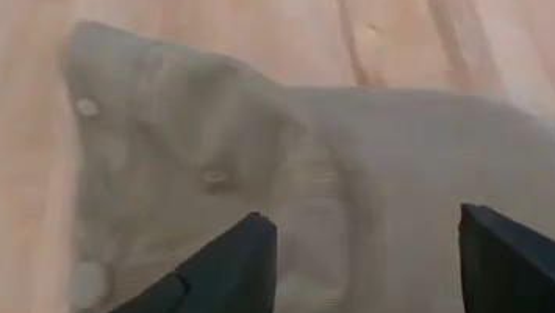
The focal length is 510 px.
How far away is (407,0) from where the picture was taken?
0.845ft

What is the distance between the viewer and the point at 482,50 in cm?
24.0

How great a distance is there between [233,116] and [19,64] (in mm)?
130

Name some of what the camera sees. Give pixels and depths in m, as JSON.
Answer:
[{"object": "tan hat", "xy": [329, 205], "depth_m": 0.174}]

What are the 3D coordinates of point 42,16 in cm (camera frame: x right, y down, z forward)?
(-11.9, -7.2, 26.4)

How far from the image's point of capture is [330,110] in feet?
0.62

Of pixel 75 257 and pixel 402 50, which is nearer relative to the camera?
pixel 75 257

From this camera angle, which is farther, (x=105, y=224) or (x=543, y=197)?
(x=105, y=224)

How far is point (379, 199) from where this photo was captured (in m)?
0.17

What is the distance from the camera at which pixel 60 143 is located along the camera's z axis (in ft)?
0.75

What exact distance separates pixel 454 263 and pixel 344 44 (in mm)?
123

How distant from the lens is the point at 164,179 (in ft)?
0.63

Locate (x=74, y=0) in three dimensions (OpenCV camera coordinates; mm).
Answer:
(-105, -81, 268)

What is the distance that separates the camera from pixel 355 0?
25.9 centimetres

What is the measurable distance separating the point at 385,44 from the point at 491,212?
0.16 meters

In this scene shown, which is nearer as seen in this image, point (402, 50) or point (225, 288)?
point (225, 288)

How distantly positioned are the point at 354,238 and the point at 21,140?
0.15 meters

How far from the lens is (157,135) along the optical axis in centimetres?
19.1
